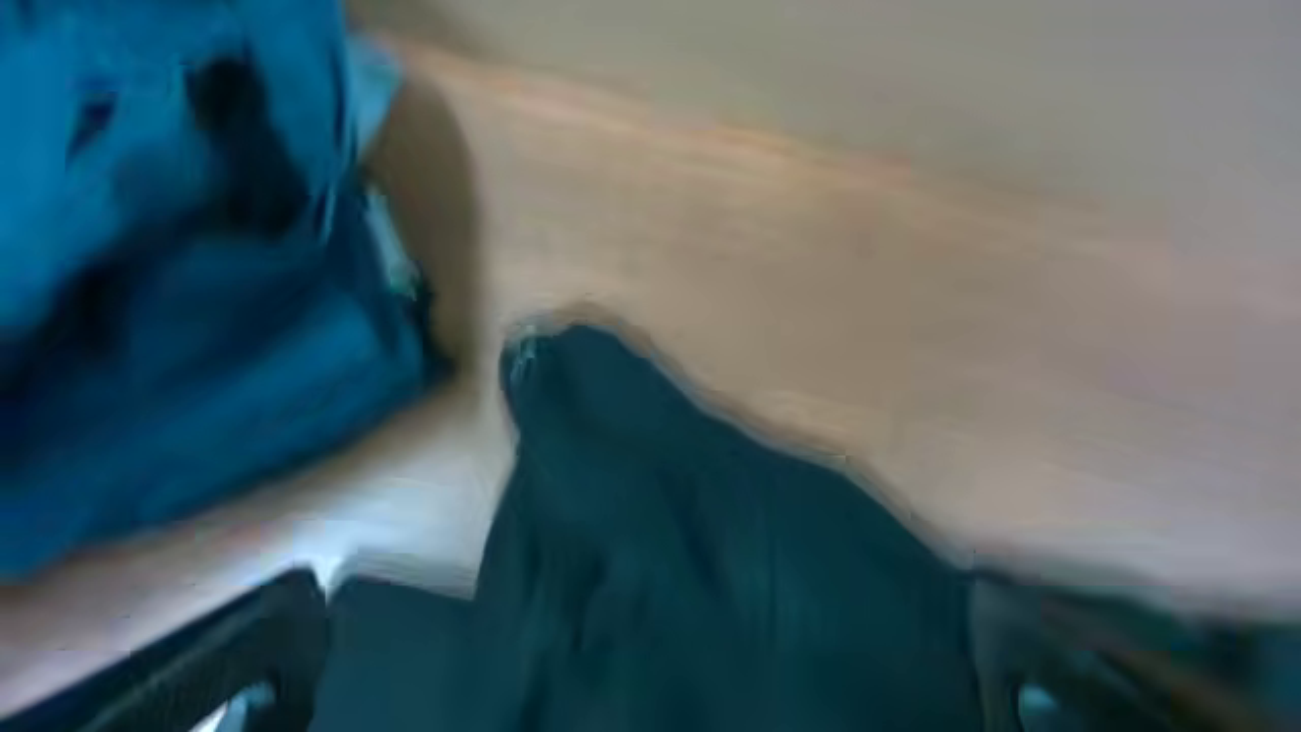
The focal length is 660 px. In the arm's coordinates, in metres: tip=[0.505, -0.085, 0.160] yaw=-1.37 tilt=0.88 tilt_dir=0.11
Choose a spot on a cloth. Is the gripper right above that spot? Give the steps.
Cloth: pixel (214, 338)
Where the gripper would land: (598, 636)
Error right in the picture ≈ -0.122 m
Error up in the picture ≈ 0.081 m
Picture right, in the arm's axes = (cos(yaw), sin(yaw)) = (cos(-1.37), sin(-1.37)) = (0.199, -0.980)
Picture up, in the arm's axes = (-sin(yaw), cos(yaw)) = (0.980, 0.199)
Move = error right × picture right + error up × picture up = -0.122 × (0.199, -0.980) + 0.081 × (0.980, 0.199) = (0.055, 0.136) m
Goal = tip + move = (0.505, -0.085) + (0.055, 0.136) = (0.560, 0.051) m
Length of the move = √(0.055² + 0.136²) = 0.147 m
Lined up (within 0.02 m)? 0.147 ≥ 0.02, so no
